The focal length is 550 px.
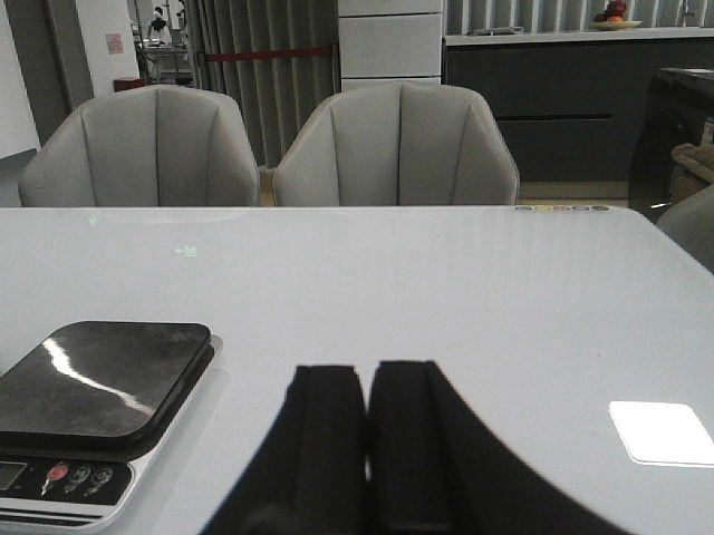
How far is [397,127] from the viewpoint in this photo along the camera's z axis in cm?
120.1

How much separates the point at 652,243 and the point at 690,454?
41.1 centimetres

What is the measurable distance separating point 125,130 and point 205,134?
7.48 inches

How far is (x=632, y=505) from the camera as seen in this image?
0.33m

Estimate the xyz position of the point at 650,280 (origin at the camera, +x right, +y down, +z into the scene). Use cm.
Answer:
(33.0, 2.9, 61.6)

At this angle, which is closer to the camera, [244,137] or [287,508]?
[287,508]

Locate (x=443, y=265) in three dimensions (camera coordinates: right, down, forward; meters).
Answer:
(0.110, 0.014, 0.673)

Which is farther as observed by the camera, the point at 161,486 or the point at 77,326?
the point at 77,326

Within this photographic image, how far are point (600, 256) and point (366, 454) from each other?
0.66m

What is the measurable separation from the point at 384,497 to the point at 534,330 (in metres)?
0.47

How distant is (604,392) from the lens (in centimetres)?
43.3

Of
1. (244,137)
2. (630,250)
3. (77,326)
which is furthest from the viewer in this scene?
(244,137)

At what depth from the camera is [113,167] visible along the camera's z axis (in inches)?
48.28

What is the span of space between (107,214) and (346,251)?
44.2 cm

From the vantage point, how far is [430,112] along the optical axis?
3.811 feet

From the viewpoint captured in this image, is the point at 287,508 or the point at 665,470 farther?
the point at 665,470

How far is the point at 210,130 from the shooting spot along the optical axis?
1191 mm

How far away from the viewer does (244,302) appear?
59.7cm

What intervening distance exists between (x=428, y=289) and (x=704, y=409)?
0.913 ft

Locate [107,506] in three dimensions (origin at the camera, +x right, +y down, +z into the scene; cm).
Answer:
(-13.9, 14.3, 31.4)

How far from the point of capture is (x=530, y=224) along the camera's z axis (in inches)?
31.41

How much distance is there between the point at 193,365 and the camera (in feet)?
1.39

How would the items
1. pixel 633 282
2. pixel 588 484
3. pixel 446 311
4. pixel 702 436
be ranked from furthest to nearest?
pixel 633 282 → pixel 446 311 → pixel 702 436 → pixel 588 484
